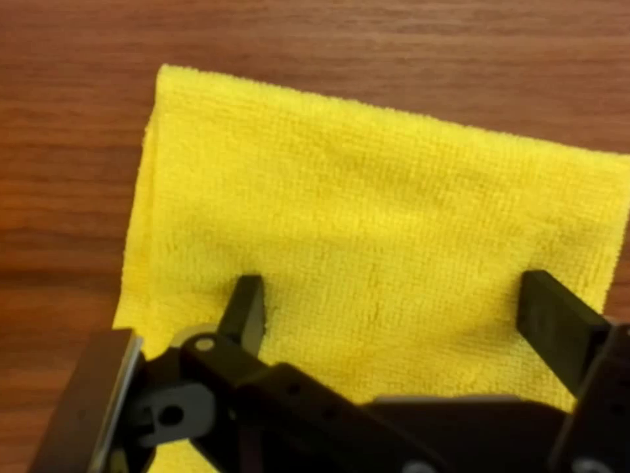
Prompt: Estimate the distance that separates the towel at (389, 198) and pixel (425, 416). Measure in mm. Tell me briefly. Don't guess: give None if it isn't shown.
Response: The 3D distance between the towel at (389, 198) and pixel (425, 416) comes to 78 mm.

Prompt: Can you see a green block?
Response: no

